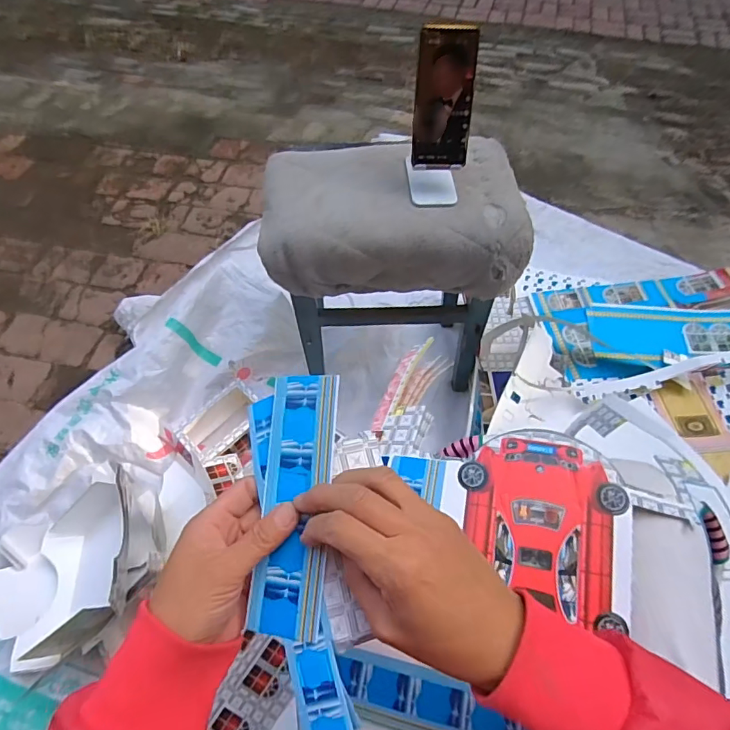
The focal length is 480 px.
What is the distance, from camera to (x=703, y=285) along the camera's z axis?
1.087 meters

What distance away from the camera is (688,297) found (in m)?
1.082

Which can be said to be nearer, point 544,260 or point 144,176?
point 544,260

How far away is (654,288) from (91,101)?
5.495 feet

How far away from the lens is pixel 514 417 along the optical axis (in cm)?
87.0

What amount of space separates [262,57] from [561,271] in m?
1.499

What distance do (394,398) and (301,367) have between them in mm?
501

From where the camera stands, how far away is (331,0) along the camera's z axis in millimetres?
2300

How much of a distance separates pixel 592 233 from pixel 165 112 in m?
1.295

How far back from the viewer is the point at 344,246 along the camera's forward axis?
0.653m

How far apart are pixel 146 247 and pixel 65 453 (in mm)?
568

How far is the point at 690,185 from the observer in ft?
4.474

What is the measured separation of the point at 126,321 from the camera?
1018mm

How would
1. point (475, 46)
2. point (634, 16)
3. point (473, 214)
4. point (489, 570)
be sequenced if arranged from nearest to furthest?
point (489, 570) → point (475, 46) → point (473, 214) → point (634, 16)

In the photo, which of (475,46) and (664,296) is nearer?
(475,46)

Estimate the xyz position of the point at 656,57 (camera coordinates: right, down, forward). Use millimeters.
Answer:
(1243, -1311, 2064)

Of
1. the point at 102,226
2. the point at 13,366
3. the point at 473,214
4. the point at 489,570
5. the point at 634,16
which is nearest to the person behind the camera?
the point at 489,570

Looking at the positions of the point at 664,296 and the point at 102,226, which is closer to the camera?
the point at 664,296

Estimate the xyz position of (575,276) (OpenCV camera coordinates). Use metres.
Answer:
(0.496, -0.208, 1.140)

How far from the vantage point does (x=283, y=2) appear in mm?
2252

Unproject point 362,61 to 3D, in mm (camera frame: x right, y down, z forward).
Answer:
(-11, -1178, 1882)

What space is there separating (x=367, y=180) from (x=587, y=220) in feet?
2.549

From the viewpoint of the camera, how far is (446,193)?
0.669m
